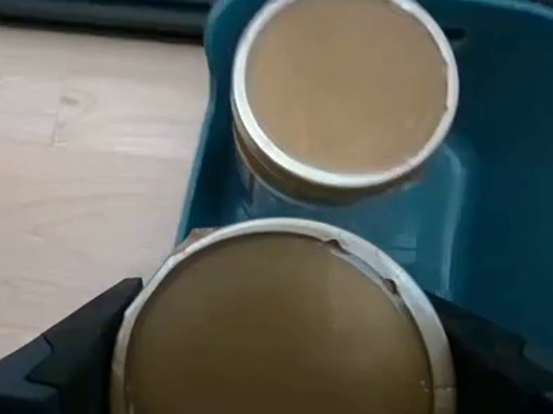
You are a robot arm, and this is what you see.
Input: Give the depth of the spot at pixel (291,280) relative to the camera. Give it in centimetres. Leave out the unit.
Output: 7.4
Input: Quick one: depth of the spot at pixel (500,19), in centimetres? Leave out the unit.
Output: 18.0
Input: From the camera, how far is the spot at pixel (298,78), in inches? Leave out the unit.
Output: 4.7
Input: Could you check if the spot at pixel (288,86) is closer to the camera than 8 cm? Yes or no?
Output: No
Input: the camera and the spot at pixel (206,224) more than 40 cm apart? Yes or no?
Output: No
